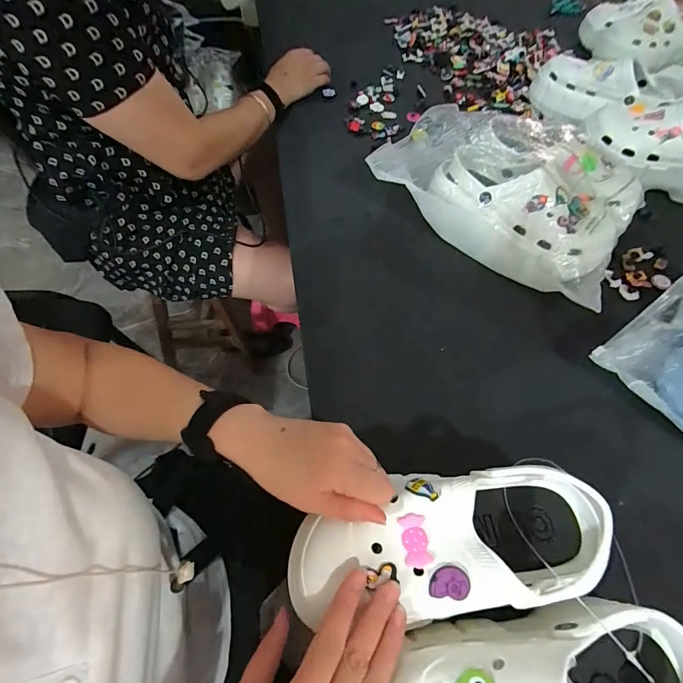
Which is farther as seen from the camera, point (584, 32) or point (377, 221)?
point (584, 32)

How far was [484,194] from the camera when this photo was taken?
49.4 cm

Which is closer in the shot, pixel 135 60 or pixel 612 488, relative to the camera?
pixel 612 488

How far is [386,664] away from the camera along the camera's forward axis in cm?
23.8

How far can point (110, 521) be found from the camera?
9.96 inches

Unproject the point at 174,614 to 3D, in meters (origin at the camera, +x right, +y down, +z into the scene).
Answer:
(-0.142, 0.234, 0.324)

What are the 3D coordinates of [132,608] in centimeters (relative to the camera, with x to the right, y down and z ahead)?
(-13.3, 17.0, 24.2)

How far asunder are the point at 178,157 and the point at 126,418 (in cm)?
43.4

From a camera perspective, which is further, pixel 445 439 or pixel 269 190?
pixel 269 190

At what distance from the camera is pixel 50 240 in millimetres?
750

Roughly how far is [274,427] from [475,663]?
0.671 ft

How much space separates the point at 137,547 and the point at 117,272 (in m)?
0.68

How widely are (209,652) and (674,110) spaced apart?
95.0cm

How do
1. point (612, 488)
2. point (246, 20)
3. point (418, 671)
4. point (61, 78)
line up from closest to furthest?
1. point (418, 671)
2. point (612, 488)
3. point (61, 78)
4. point (246, 20)

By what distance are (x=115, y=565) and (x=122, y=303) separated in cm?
137.4

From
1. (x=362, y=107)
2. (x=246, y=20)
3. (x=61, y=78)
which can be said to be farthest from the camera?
(x=246, y=20)

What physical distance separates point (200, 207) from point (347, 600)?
0.73m

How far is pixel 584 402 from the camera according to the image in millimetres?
434

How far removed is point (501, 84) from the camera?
78.6cm

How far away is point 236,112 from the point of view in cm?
65.7

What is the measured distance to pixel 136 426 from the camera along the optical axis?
0.36m

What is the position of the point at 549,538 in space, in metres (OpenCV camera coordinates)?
(0.169, 0.160, 0.309)

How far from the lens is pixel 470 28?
36.02 inches
